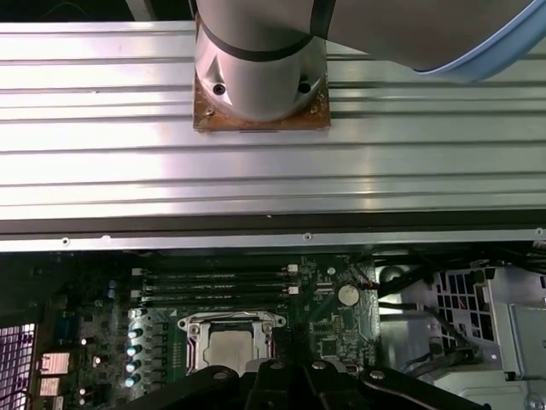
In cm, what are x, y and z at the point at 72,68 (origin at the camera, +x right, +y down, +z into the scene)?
(-24.4, -17.1, 41.1)

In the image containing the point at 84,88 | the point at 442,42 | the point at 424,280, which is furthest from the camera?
the point at 84,88

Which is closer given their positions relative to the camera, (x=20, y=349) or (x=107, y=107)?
(x=20, y=349)

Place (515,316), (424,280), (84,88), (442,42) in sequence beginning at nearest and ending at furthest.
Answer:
(442,42)
(515,316)
(424,280)
(84,88)

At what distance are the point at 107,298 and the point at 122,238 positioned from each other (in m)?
0.17

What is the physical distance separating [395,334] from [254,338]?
0.14 metres

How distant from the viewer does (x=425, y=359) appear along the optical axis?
33.0cm

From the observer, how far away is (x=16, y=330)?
264 millimetres

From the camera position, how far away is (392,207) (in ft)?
1.26

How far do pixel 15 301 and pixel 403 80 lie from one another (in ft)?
1.48

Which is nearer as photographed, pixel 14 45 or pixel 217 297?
pixel 217 297

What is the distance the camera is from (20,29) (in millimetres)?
420

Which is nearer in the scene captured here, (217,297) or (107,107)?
(217,297)

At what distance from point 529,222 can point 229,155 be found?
28.7 cm

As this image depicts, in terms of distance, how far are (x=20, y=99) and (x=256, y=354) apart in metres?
0.40

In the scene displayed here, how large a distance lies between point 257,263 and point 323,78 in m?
0.23

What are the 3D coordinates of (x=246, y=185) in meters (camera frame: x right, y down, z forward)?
(-0.027, -0.026, 0.385)

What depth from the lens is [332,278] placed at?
33.7 cm

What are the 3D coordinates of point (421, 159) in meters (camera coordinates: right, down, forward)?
(0.176, -0.058, 0.396)

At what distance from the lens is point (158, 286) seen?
0.33m

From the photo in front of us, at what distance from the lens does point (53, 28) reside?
42.1 centimetres

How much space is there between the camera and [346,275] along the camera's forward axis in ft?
1.11

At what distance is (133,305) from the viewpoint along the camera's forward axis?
31.1cm
